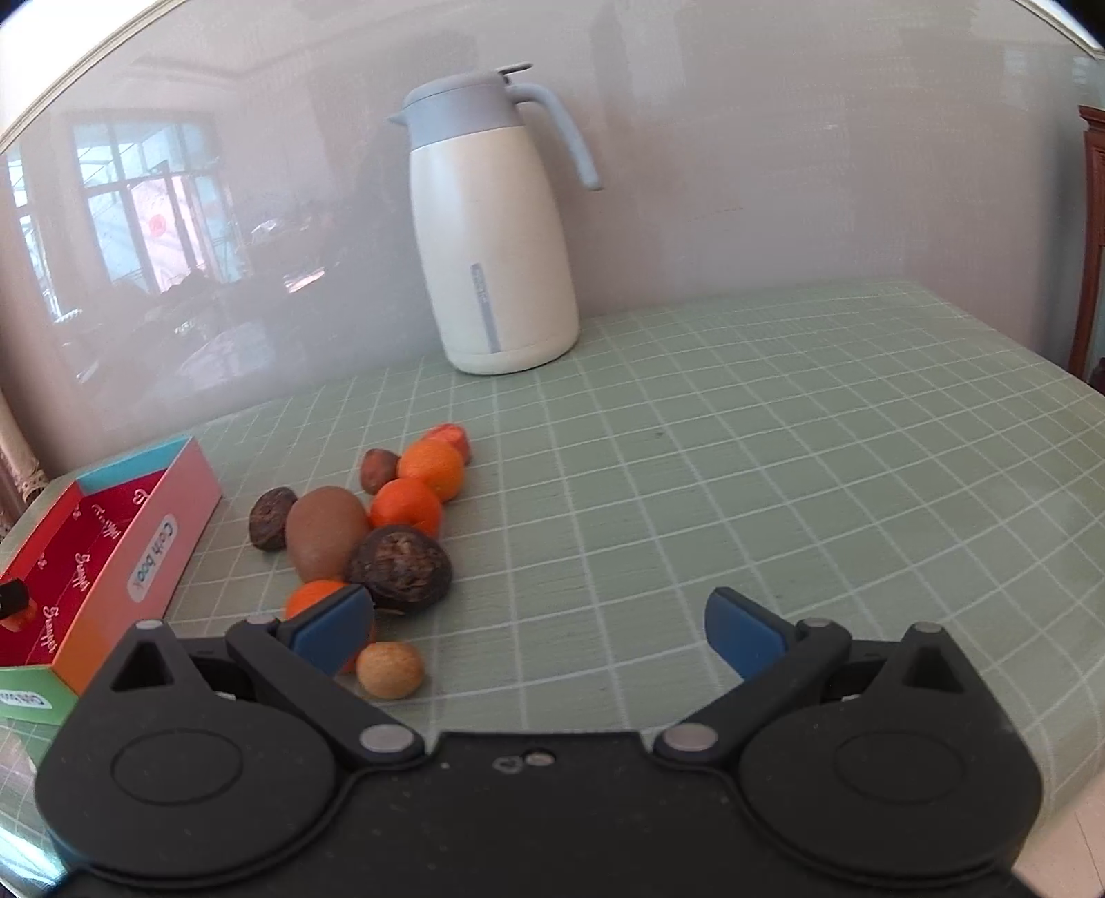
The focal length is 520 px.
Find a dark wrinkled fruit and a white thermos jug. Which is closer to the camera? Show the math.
Dark wrinkled fruit: at (400, 566), depth ≈ 21.8 cm
White thermos jug: at (489, 232), depth ≈ 37.8 cm
Compare the depths: 21.8 < 37.8
Answer: dark wrinkled fruit
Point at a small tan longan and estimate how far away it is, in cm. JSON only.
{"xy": [389, 669], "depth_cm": 18.4}
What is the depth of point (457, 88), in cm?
32.1
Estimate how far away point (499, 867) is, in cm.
3.7
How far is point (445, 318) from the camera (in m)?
0.44
